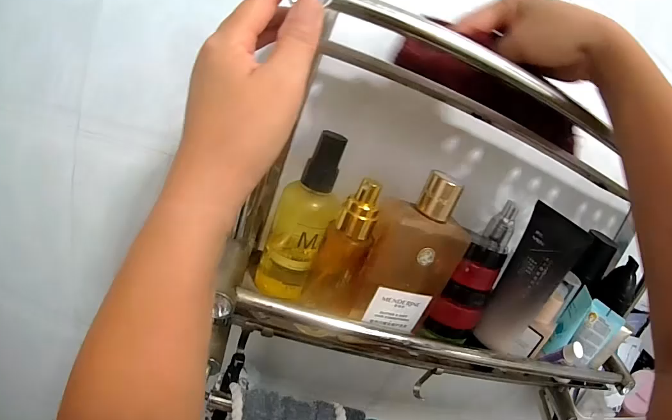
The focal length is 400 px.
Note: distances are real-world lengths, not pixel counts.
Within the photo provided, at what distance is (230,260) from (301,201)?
0.073 m

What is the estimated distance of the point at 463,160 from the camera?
1.257 ft

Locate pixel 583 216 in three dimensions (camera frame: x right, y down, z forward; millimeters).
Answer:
(300, 3, 410)

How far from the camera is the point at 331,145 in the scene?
0.300 metres

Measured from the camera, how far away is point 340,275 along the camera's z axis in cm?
29.3

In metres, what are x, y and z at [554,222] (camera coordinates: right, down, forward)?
(0.186, 0.008, 0.298)

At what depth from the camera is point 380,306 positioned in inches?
11.73

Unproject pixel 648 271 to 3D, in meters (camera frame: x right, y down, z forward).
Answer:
(0.177, 0.031, 0.168)

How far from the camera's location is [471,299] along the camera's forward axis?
1.041ft

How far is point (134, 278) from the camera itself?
151 mm

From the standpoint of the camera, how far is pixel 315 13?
0.180 metres

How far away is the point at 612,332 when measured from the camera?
1.090 feet

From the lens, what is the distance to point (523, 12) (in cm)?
21.7
